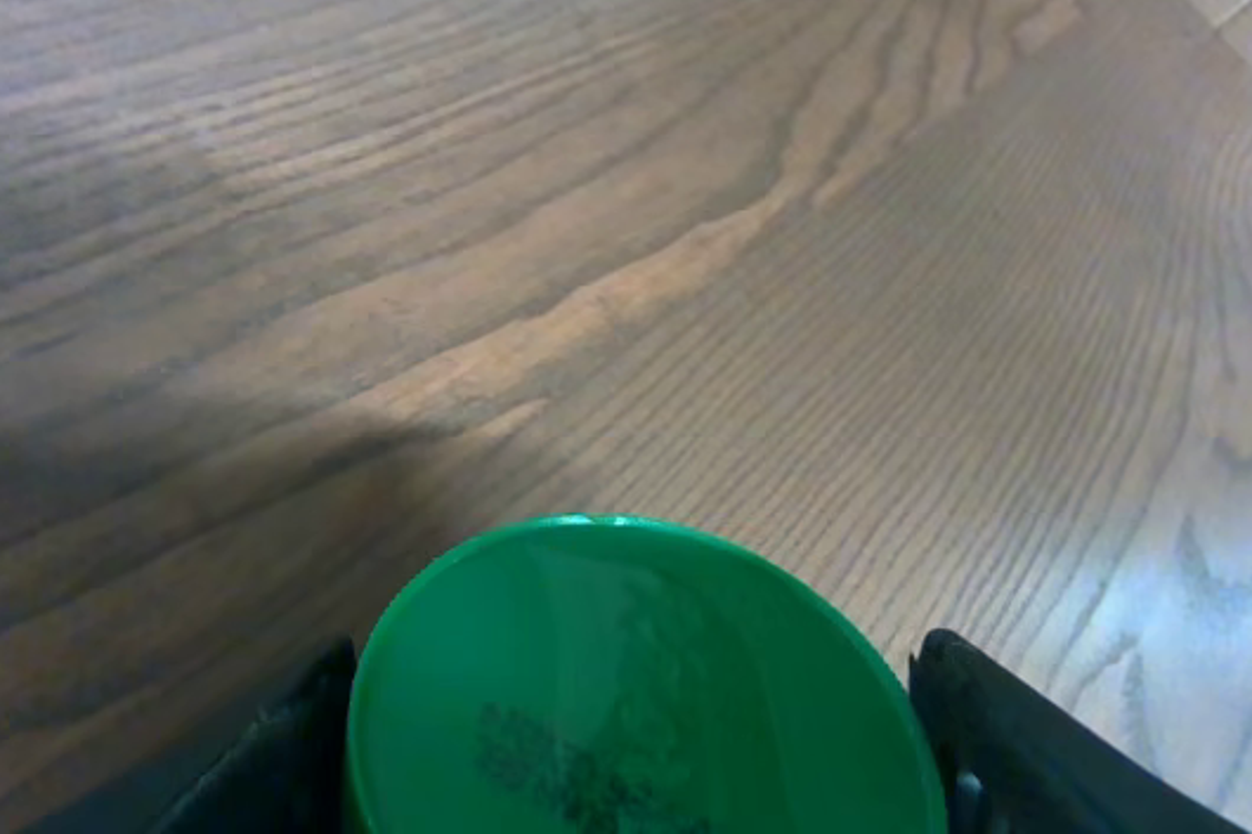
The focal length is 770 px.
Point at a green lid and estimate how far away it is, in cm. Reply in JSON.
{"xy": [617, 683], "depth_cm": 9.6}
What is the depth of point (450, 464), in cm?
17.9
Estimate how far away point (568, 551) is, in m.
0.103
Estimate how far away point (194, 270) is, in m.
0.172
